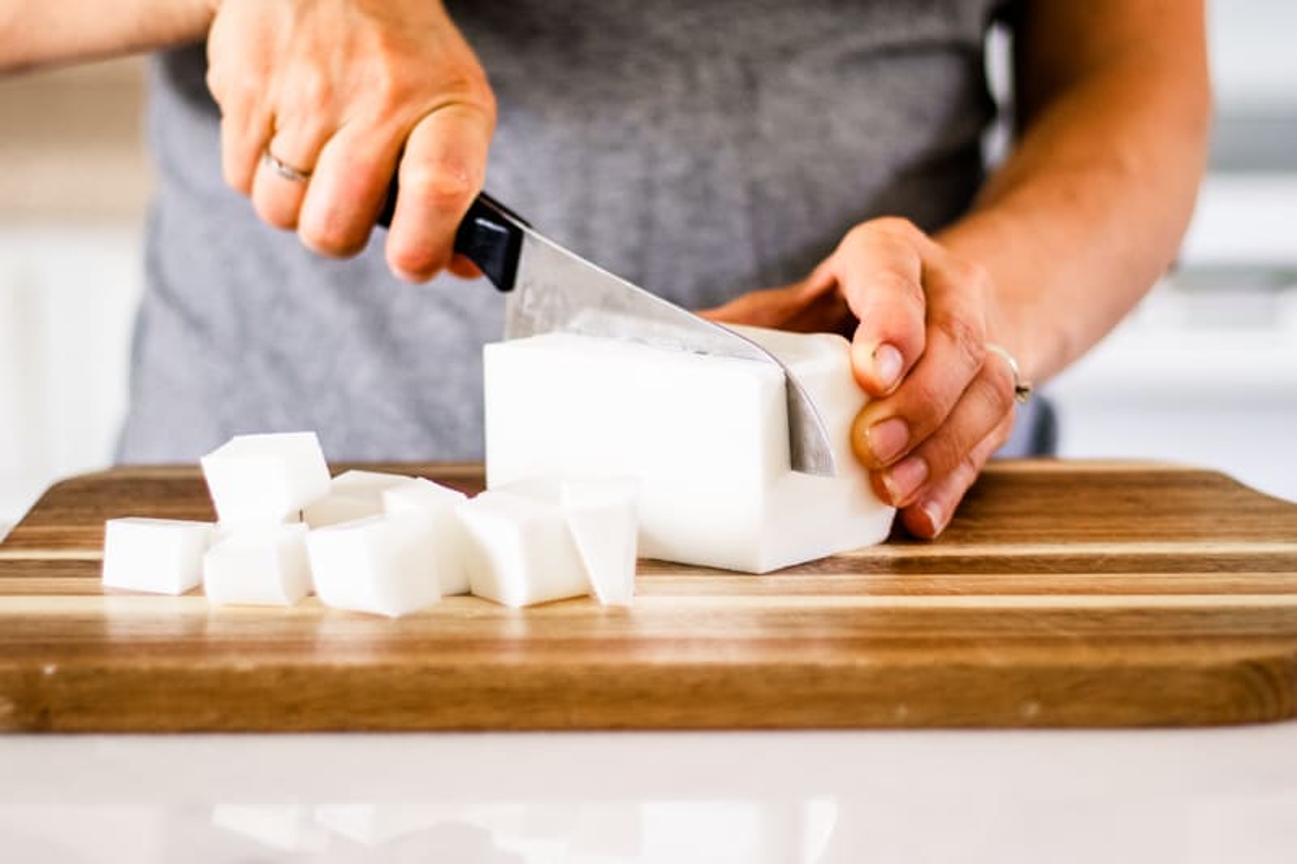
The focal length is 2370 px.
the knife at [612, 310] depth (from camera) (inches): 28.3
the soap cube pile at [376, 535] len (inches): 5.6
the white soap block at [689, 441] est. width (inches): 2.7
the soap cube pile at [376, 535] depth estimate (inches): 24.2
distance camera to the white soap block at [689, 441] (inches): 26.7
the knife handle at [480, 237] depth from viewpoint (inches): 28.9
